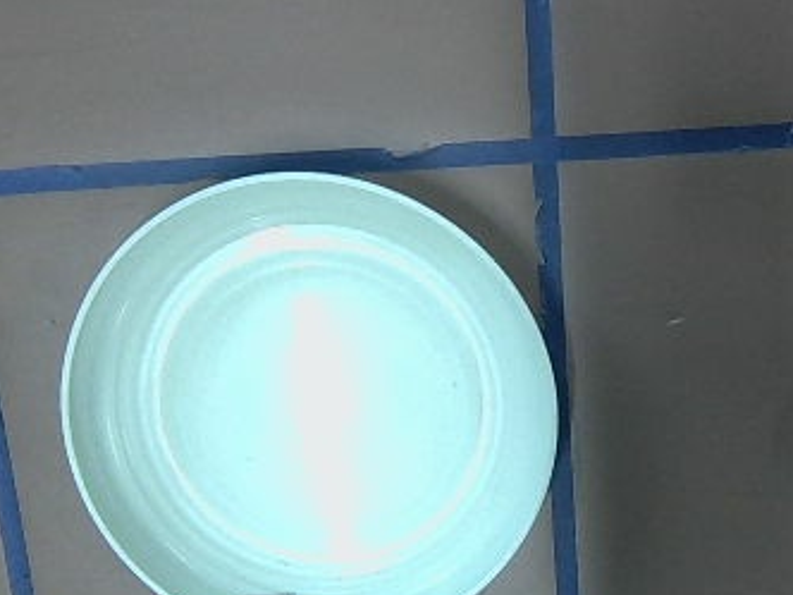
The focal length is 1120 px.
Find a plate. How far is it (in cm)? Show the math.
Pixel: (311, 412)
Opposite edges: (68, 353), (550, 463)
Size in the image = √((550 - 68)² + (463 - 353)²) = 494 px
Physical size ≈ 19.7 cm
Distance = focal length × physical size / size in the image = 1120 × 19.7 / 494 = 44.7 cm
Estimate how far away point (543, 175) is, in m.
0.45
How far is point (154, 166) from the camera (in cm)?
44.8
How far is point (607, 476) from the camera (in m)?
0.48
